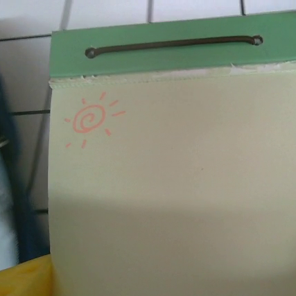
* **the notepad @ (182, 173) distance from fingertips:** 3.6 centimeters
